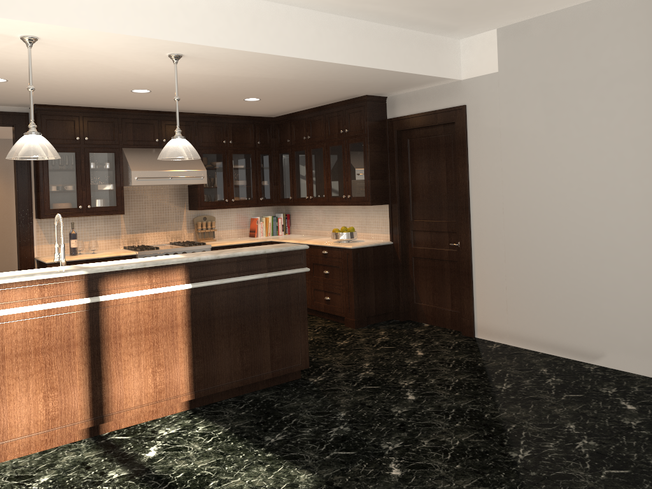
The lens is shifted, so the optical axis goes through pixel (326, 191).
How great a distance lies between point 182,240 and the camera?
7403mm

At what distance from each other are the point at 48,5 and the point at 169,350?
2.34 meters

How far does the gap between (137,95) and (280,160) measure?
2491 millimetres

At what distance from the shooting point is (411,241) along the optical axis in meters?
6.41

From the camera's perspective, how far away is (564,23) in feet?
15.7

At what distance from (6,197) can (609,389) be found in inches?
358

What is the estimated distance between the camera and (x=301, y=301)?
453cm

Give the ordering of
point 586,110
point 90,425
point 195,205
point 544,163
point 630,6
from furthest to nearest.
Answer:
1. point 195,205
2. point 544,163
3. point 586,110
4. point 630,6
5. point 90,425

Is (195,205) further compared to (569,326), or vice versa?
(195,205)

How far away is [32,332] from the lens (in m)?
3.36

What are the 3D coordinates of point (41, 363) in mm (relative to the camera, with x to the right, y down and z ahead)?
(-1715, 1040, 3390)

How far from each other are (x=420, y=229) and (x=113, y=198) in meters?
3.58

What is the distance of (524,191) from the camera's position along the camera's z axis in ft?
16.9

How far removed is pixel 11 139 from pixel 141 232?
3.94 m

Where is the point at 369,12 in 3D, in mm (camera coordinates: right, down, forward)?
(363, -1490, 4681)

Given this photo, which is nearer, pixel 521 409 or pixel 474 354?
pixel 521 409

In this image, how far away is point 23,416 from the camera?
3327 millimetres

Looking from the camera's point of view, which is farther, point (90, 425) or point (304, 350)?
point (304, 350)

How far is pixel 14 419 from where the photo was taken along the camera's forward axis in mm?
3296

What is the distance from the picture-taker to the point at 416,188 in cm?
635

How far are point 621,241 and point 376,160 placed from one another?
276 cm

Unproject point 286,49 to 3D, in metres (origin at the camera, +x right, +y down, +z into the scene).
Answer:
(-0.31, -1.11, 4.40)

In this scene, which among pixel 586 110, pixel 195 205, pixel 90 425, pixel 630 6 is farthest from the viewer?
pixel 195 205
